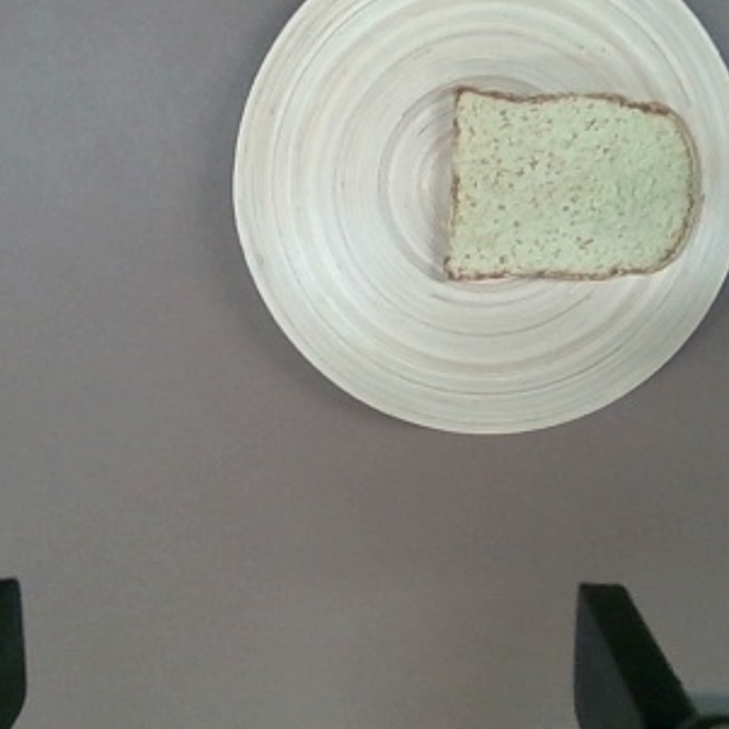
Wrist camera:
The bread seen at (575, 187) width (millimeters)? It's about 142 mm across.
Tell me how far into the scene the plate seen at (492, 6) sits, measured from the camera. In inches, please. Looks like 21.8 in.
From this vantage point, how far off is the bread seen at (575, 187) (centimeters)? That's 55.8 cm.
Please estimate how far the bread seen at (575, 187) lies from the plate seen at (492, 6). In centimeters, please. They're about 11.8 cm apart.
